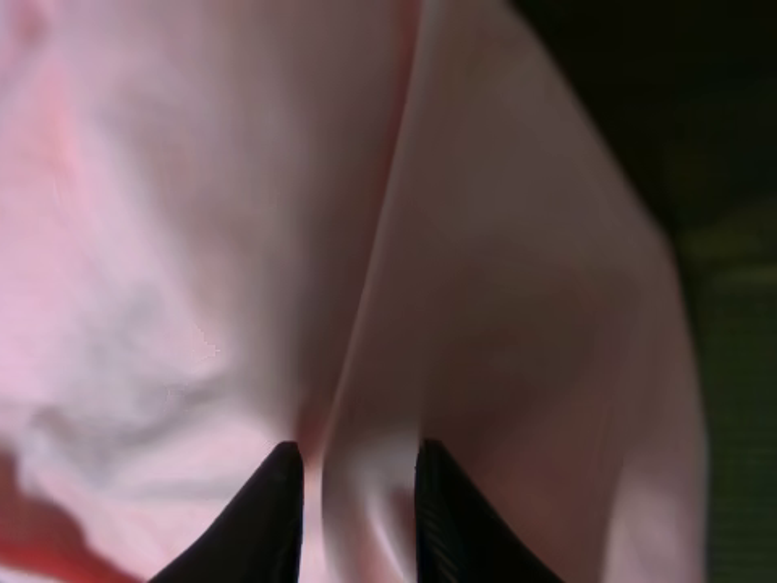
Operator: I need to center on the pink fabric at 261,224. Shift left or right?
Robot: left
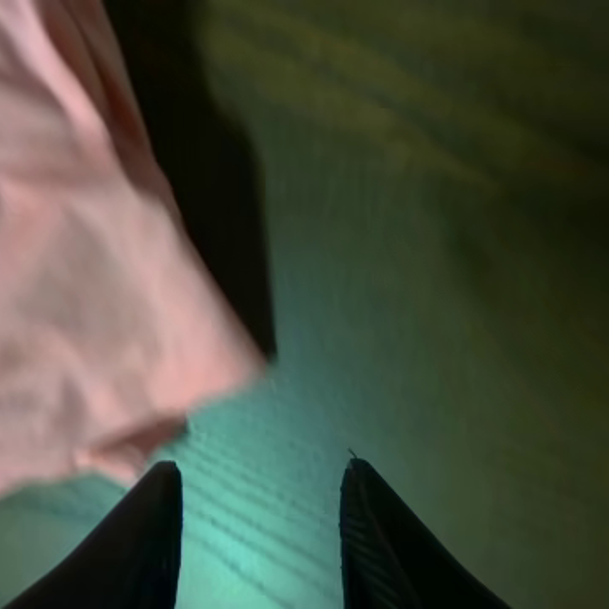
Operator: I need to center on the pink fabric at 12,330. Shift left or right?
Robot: left
